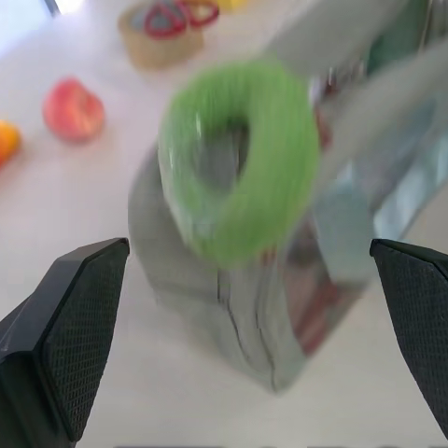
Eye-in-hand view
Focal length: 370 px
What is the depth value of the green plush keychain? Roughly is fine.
10 cm
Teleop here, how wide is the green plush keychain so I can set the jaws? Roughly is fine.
5 cm
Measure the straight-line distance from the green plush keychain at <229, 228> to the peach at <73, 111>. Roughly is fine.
32 cm
